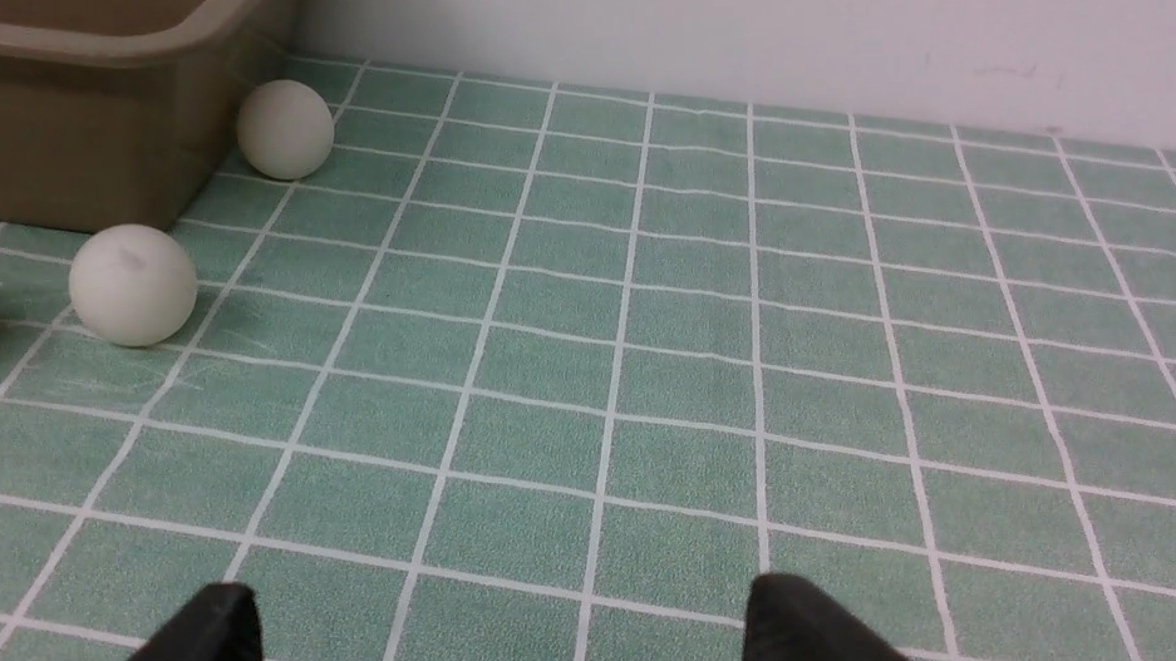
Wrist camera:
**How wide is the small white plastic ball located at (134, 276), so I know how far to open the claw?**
3.9 cm

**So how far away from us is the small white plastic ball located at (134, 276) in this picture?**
35.4 cm

